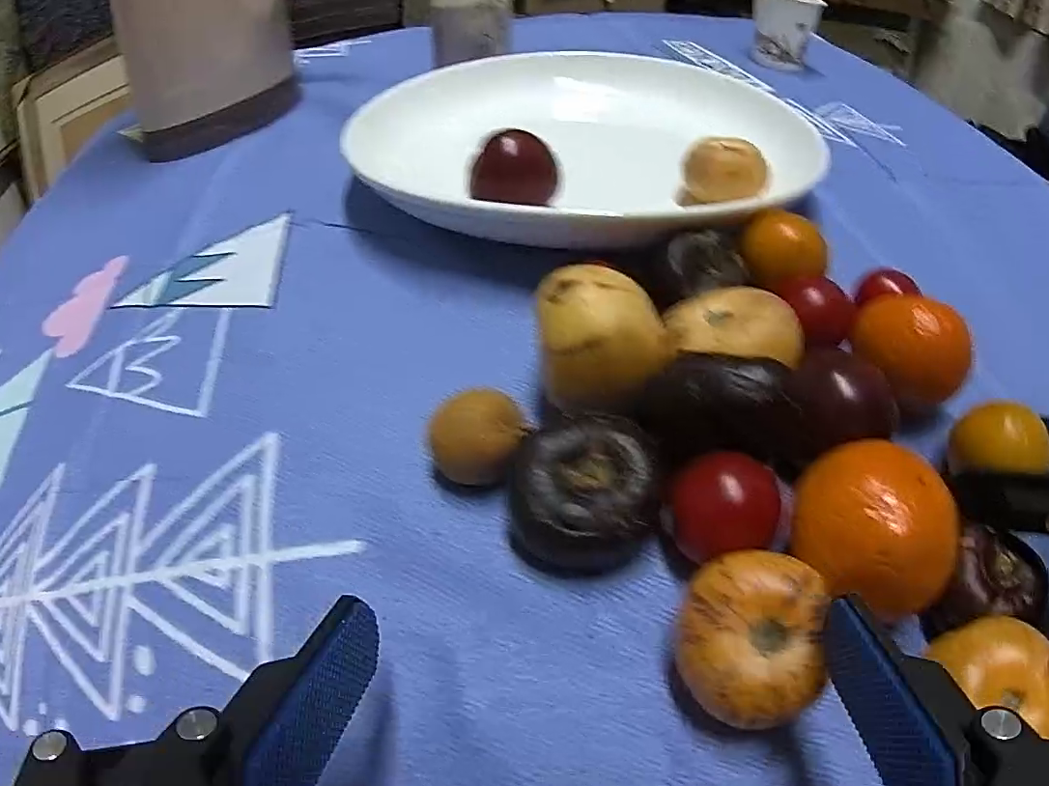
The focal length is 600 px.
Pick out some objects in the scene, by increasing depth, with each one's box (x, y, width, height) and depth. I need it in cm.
1. orange fruit: [791, 440, 169, 181], 12.6 cm
2. red cherry tomato: [669, 452, 115, 112], 14.2 cm
3. small brown longan: [428, 387, 101, 100], 15.8 cm
4. potato: [536, 265, 138, 146], 16.0 cm
5. orange fruit: [851, 295, 122, 114], 17.2 cm
6. potato: [664, 287, 140, 81], 17.7 cm
7. red cherry tomato: [775, 277, 80, 70], 19.6 cm
8. red cherry tomato: [853, 267, 68, 41], 21.2 cm
9. orange fruit: [740, 210, 89, 79], 21.4 cm
10. white oval plate: [341, 52, 489, 197], 33.5 cm

